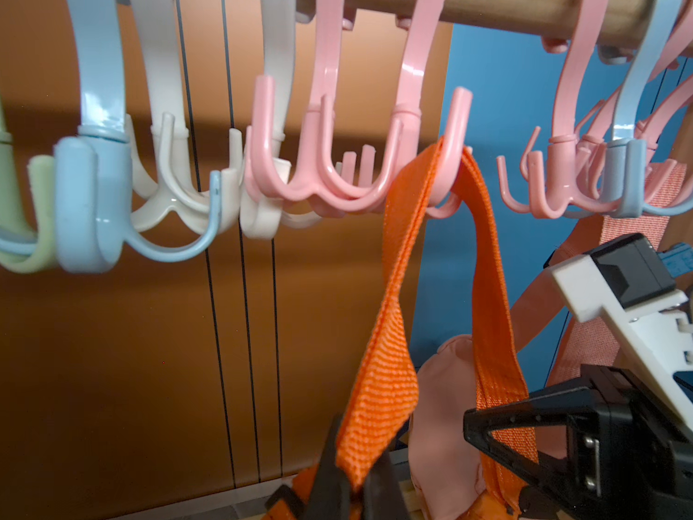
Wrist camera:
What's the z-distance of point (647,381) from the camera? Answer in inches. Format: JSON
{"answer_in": 6.1}
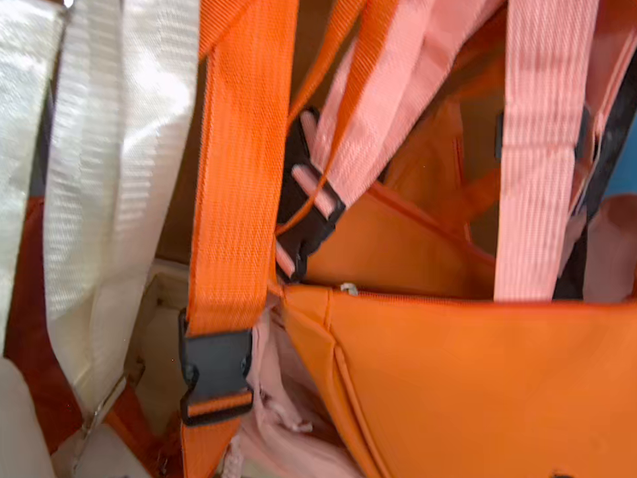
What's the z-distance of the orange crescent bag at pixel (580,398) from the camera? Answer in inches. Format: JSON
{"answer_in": 9.7}
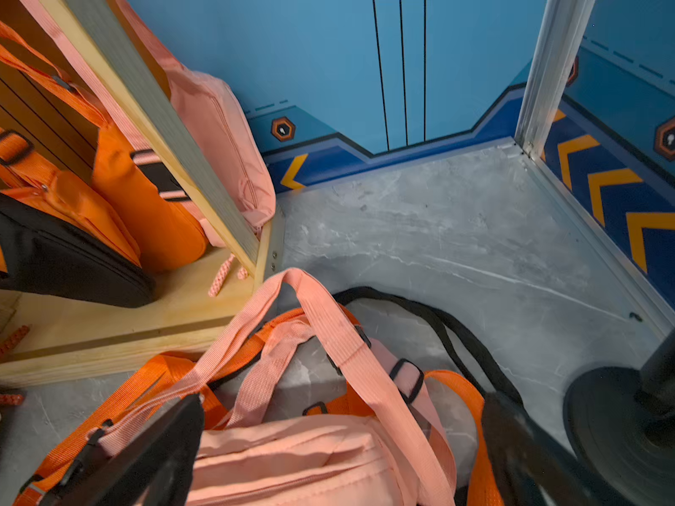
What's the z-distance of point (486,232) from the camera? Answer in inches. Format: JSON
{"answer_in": 16.6}
